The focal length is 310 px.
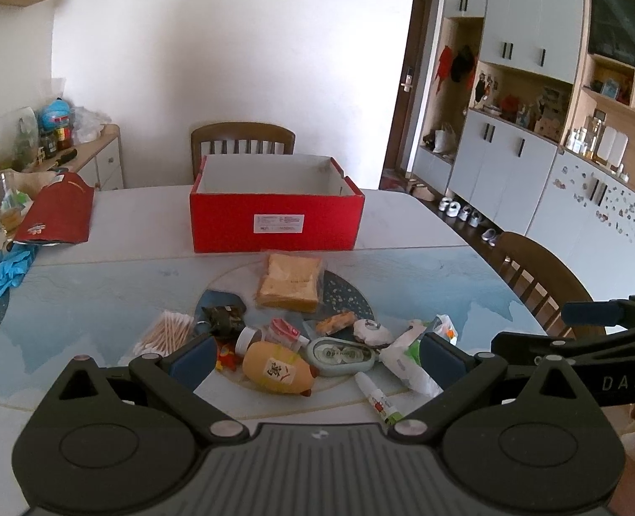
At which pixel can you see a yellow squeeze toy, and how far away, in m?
(278, 369), 0.291 m

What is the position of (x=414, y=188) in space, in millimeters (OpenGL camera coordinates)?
(921, 664, -2847)

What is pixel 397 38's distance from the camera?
45.38 inches

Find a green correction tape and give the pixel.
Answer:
[341,355]

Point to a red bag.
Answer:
[58, 212]

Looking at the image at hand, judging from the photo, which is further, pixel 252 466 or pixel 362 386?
pixel 362 386

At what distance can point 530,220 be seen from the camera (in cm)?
183.9

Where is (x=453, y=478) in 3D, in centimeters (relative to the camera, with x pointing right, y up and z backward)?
(2.4, -3.9, -4.2)

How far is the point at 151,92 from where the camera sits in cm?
104.7

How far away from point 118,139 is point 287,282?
1.173 m

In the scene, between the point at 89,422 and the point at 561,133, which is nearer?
the point at 89,422

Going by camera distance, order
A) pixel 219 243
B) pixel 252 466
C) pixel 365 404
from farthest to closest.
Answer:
pixel 219 243 > pixel 365 404 > pixel 252 466

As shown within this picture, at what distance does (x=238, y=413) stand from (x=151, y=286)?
0.796 feet

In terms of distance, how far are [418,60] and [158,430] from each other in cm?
346.3

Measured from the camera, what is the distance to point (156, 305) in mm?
389

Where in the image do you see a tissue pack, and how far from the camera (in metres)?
(410, 355), 0.336 metres

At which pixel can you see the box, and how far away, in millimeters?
(277, 216), 486 millimeters

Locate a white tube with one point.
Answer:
(377, 399)

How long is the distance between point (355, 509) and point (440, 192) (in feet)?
10.121

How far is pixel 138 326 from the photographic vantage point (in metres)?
0.354

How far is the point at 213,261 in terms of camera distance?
19.09 inches

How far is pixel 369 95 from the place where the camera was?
130.7 centimetres

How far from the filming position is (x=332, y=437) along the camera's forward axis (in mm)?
56
